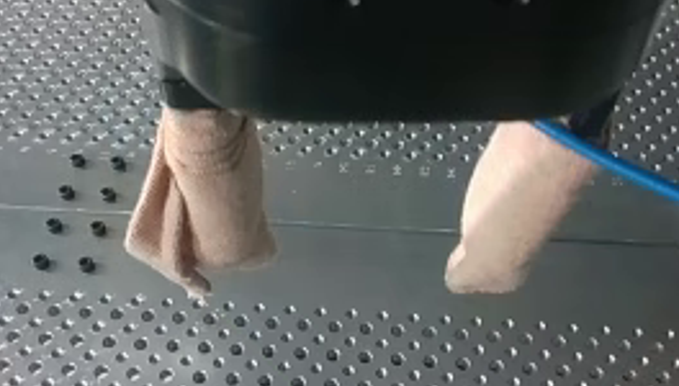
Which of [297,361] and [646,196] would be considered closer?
[297,361]

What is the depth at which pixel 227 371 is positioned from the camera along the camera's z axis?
47.5 centimetres

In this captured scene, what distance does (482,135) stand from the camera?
1.901ft

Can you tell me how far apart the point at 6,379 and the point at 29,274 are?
2.89 inches

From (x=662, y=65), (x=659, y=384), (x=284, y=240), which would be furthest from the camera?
(x=662, y=65)

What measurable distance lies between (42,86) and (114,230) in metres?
0.160

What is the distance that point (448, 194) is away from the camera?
0.534 metres

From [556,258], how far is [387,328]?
12.1cm

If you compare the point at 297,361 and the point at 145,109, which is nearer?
the point at 297,361

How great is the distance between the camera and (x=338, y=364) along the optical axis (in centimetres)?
48.1

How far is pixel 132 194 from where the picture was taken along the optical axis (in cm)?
55.6

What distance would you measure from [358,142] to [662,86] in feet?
0.851

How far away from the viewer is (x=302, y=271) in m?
0.512

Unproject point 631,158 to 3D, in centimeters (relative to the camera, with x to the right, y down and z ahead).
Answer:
(21.6, -2.6, 58.5)

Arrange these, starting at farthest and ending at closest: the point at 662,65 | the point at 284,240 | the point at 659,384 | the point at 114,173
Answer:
the point at 662,65, the point at 114,173, the point at 284,240, the point at 659,384

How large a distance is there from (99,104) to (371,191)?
9.05 inches

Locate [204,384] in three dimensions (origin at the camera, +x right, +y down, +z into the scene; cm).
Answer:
(-8.1, 11.6, 47.0)

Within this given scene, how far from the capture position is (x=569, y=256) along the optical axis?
1.690 ft

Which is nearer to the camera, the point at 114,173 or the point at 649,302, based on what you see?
the point at 649,302

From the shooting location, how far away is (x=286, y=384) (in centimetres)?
47.2

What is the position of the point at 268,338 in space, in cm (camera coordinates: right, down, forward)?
(-4.4, 9.1, 49.0)

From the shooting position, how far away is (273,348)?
48.7cm

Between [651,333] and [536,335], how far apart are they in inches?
2.73
